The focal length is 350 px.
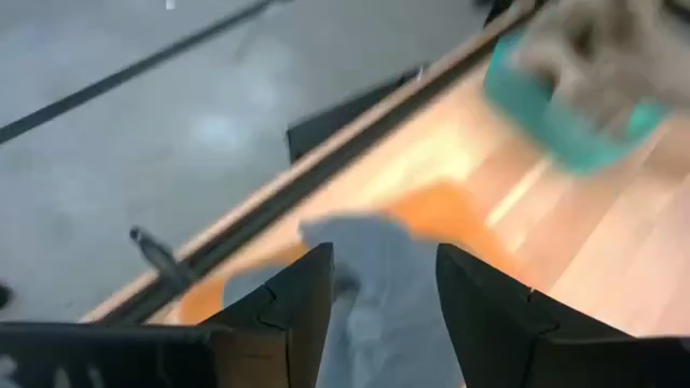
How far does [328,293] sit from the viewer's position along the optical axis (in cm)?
9.5

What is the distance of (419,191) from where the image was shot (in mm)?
323

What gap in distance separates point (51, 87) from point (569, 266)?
6.205ft

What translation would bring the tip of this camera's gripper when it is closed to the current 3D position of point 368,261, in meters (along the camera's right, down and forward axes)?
(0.007, 0.033, 0.182)

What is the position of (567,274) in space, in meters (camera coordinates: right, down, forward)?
(0.234, 0.081, 0.370)

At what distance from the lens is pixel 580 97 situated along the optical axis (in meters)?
0.384

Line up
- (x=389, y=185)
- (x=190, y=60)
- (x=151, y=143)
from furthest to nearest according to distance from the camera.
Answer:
(x=190, y=60) > (x=151, y=143) > (x=389, y=185)

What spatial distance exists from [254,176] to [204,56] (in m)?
0.702

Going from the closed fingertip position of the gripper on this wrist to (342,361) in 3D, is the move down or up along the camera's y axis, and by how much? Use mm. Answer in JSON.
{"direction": "down", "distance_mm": 117}

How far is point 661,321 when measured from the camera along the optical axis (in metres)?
0.355

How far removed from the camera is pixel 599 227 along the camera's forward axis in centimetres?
39.9

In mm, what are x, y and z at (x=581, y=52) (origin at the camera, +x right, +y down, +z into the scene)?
(259, -162, 383)

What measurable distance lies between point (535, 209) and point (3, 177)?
1674 mm

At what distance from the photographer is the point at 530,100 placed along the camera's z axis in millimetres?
414

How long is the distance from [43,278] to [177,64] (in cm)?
100.3

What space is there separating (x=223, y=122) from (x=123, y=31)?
2.410 feet

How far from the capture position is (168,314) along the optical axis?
299mm

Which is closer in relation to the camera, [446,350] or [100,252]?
[446,350]

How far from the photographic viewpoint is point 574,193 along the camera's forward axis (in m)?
0.418

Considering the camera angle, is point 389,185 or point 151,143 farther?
point 151,143

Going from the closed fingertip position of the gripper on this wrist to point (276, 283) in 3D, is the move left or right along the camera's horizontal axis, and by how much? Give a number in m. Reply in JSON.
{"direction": "left", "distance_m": 0.025}

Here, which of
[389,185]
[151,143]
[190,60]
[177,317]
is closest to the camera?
[177,317]

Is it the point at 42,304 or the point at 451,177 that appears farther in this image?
the point at 42,304

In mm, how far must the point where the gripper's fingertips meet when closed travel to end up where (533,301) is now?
49

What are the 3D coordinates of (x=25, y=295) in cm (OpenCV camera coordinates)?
(-99.7, 30.1, 106.8)

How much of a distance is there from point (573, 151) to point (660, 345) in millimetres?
446

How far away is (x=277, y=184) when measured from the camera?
37.7 centimetres
